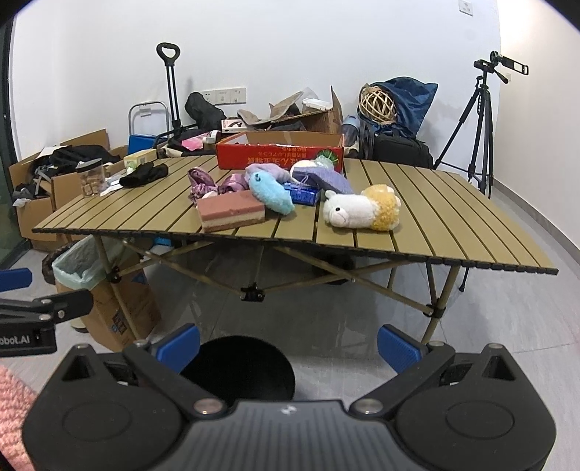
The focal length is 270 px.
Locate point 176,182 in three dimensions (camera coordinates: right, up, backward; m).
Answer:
(-0.284, 0.137, -0.639)

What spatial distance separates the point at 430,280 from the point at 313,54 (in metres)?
1.20

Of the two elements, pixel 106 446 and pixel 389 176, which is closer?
pixel 106 446

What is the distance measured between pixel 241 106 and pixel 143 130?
0.65m

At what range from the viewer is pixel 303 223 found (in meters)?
0.43

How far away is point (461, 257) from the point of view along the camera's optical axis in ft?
1.15

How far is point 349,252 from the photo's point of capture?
37.2 cm

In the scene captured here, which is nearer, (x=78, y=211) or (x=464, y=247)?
(x=464, y=247)

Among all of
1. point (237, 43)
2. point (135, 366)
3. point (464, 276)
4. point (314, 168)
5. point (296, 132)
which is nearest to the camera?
point (135, 366)

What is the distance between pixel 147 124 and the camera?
4.612ft

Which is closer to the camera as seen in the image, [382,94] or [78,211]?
[78,211]

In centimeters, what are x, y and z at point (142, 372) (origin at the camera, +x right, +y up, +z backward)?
(-4.3, -3.9, -6.4)

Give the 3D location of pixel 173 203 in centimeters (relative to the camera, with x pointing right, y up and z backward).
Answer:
(-23.9, 7.1, -52.4)

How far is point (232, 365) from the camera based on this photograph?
20.80 inches

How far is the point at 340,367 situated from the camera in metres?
0.72

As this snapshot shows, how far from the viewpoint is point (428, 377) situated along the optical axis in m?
0.06

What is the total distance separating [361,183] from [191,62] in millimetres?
1259

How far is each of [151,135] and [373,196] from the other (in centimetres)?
150.1

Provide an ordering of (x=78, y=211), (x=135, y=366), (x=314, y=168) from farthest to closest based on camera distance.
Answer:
1. (x=78, y=211)
2. (x=314, y=168)
3. (x=135, y=366)

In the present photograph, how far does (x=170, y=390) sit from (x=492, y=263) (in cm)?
44.8

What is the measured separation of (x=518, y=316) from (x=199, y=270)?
1.43m

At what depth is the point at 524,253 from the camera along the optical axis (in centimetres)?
36.5

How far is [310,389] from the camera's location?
25.92 inches
